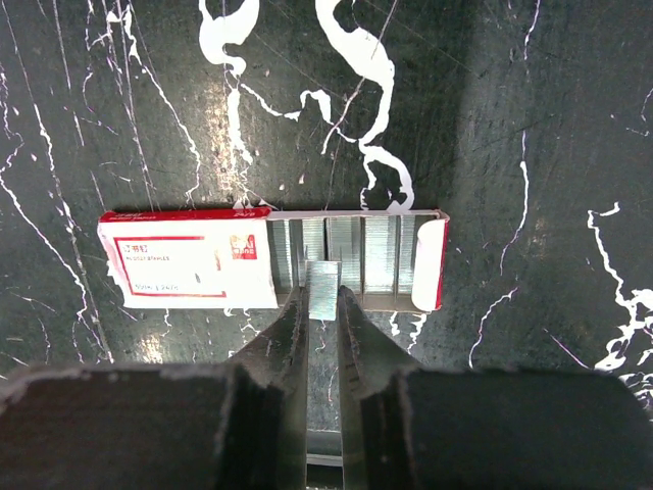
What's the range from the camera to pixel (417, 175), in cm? 14.3 cm
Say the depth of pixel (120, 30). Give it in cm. 13.3 cm
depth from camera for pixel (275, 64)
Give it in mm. 133 mm
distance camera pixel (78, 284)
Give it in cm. 18.0 cm
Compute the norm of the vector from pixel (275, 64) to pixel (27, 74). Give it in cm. 9.2 cm
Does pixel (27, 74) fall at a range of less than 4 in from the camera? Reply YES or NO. NO
